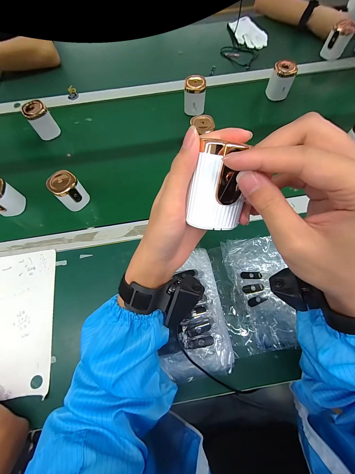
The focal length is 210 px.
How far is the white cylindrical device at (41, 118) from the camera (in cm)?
54.6
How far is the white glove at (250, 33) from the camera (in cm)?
72.2
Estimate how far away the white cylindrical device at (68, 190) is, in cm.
45.8
